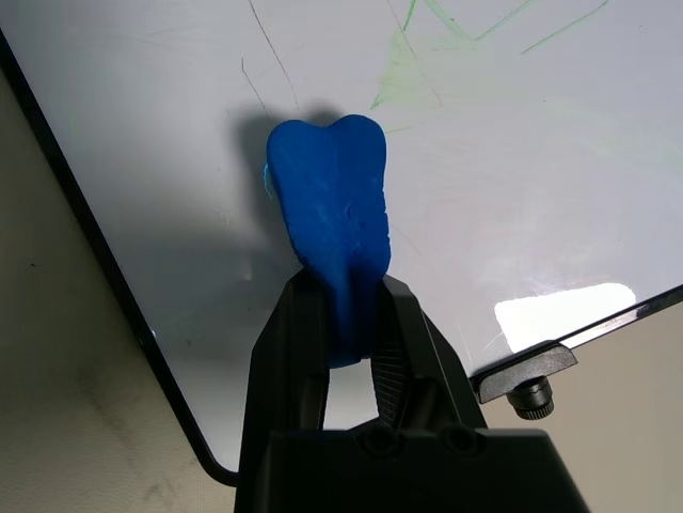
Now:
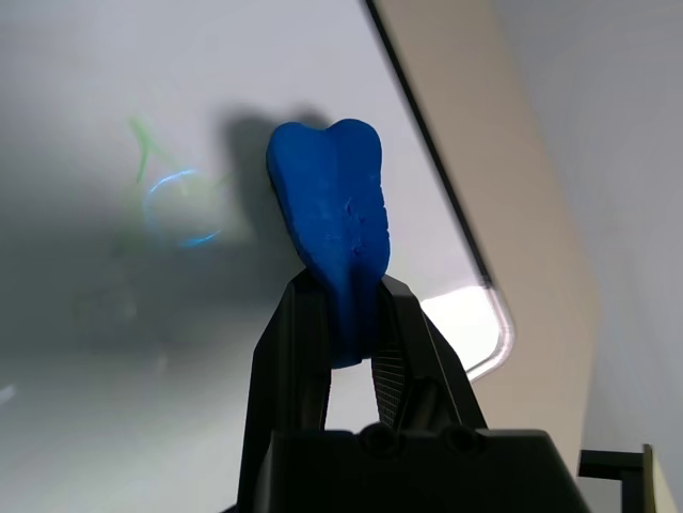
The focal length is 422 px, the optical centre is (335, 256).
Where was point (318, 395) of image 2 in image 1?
on the gripper
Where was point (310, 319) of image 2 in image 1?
on the gripper
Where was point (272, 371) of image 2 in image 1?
on the gripper
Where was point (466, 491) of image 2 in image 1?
on the gripper
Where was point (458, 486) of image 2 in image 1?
on the gripper
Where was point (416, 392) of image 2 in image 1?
on the gripper
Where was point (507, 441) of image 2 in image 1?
on the gripper
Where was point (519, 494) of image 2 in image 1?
on the gripper
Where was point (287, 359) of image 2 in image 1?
on the gripper
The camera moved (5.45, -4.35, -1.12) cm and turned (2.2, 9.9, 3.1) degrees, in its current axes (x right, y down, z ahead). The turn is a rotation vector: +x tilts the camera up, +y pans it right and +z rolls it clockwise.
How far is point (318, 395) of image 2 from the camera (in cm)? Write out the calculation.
In image 1: it moves with the camera, so can't triangulate
Depth ≈ 8.3 cm
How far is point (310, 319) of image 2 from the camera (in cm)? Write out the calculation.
In image 1: it moves with the camera, so can't triangulate
Depth ≈ 9.9 cm
